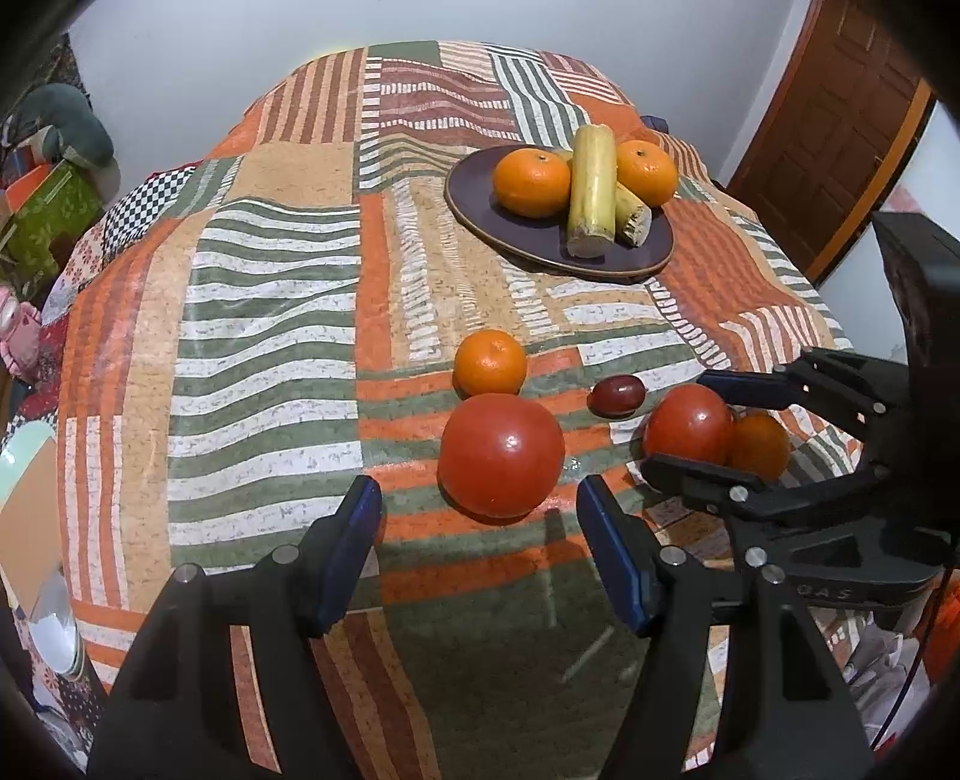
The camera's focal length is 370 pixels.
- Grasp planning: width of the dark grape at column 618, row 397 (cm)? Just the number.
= 2.0
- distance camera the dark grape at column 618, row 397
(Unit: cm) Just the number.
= 16.8
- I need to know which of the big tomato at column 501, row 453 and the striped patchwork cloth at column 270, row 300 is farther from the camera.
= striped patchwork cloth
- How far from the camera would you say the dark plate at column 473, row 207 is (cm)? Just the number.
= 25.0
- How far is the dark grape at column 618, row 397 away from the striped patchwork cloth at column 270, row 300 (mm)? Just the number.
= 207
